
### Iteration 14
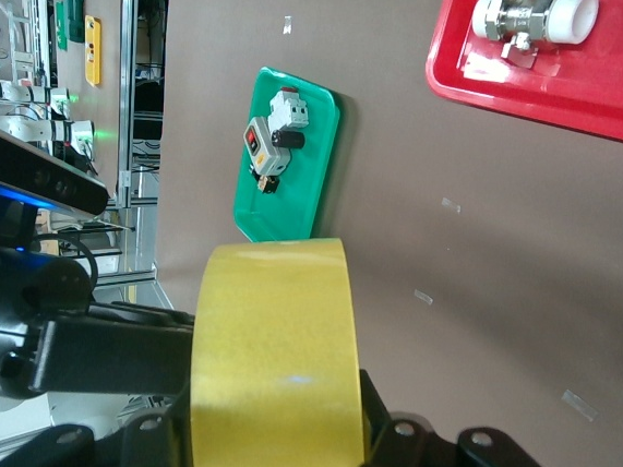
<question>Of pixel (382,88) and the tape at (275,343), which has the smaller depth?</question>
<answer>Going with the tape at (275,343).</answer>
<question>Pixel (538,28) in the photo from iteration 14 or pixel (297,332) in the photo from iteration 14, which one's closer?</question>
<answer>Pixel (297,332) in the photo from iteration 14 is the nearer one.</answer>
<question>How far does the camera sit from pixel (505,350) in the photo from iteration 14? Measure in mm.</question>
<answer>464mm from the camera.</answer>

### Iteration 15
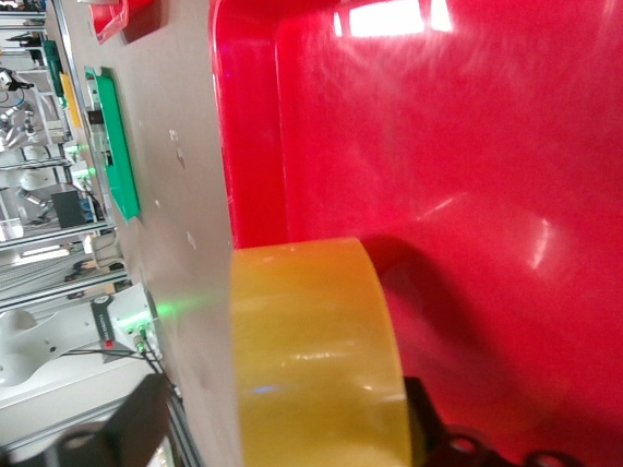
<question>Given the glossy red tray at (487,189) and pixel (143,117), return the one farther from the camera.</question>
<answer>Looks like pixel (143,117).</answer>
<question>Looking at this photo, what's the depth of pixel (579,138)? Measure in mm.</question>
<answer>Around 104mm.</answer>
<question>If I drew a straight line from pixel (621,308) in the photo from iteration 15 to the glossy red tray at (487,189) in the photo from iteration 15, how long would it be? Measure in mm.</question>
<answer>Roughly 48mm in a straight line.</answer>
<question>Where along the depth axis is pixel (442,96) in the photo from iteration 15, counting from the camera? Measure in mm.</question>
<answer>Somewhere near 139mm.</answer>

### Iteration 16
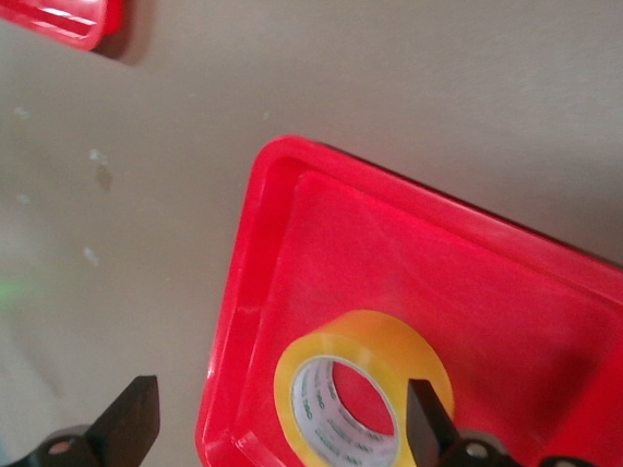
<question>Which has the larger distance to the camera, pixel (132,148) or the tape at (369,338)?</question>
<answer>Pixel (132,148) sits farther back.</answer>

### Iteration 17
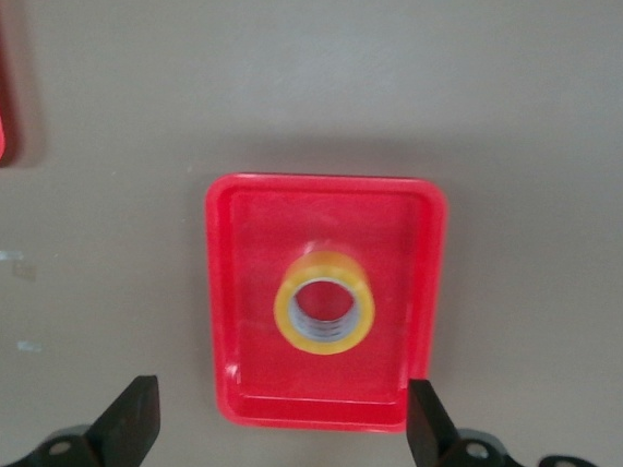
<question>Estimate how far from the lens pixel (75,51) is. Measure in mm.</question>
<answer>It's roughly 458mm from the lens.</answer>
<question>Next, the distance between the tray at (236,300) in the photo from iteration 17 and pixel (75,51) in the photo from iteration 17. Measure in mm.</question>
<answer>That's roughly 333mm.</answer>
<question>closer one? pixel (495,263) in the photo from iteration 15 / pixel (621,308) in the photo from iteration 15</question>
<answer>Pixel (621,308) in the photo from iteration 15, it seems.</answer>
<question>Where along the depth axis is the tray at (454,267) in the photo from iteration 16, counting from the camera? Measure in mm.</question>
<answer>The camera is 258mm from the tray at (454,267) in the photo from iteration 16.</answer>
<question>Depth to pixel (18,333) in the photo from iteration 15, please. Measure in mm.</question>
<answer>I'd say 1022mm.</answer>
